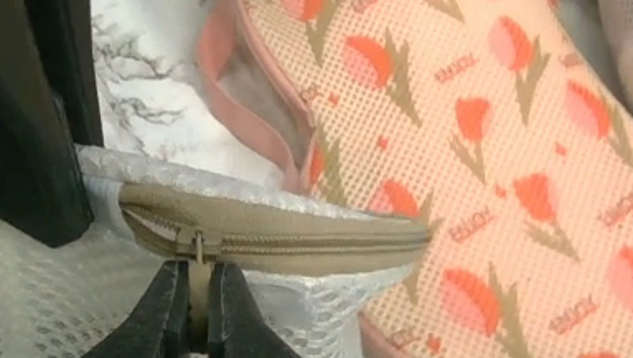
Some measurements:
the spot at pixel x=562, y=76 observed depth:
34 centimetres
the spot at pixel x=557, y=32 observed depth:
37 centimetres
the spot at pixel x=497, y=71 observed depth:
34 centimetres
